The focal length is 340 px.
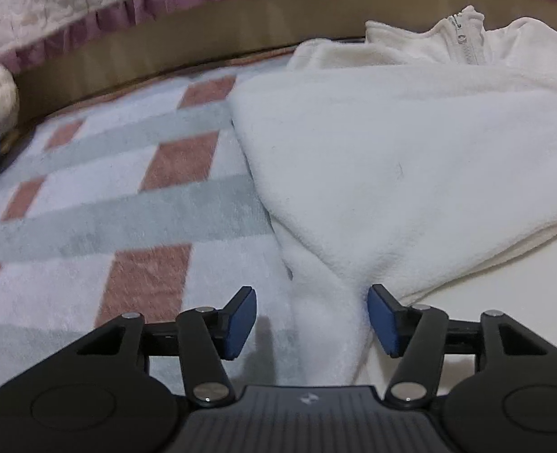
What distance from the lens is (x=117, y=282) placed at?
0.230 meters

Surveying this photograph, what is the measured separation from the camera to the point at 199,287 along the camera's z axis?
8.40 inches

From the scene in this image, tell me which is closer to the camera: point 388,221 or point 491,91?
point 388,221

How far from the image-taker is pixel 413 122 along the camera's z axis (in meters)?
0.233

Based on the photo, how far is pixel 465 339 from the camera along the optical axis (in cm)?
9.0

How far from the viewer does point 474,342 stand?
8.8 centimetres

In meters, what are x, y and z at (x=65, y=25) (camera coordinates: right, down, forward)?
(-0.356, -0.317, 0.393)

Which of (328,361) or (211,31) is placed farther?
(211,31)

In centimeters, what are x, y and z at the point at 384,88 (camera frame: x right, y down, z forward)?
(9.0, -11.9, 26.3)

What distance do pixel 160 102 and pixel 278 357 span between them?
1.170 ft

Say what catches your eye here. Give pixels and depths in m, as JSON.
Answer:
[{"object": "checked blanket", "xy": [101, 217], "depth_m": 0.282}]

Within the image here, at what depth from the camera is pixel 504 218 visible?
6.77 inches

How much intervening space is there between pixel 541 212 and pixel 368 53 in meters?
0.225

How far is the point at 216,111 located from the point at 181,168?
9.1 cm

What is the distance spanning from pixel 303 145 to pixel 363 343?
0.469ft

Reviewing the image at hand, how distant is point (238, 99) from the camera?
286 mm

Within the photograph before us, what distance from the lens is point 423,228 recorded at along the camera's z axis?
182 millimetres

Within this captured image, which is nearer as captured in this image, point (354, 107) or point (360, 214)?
point (360, 214)
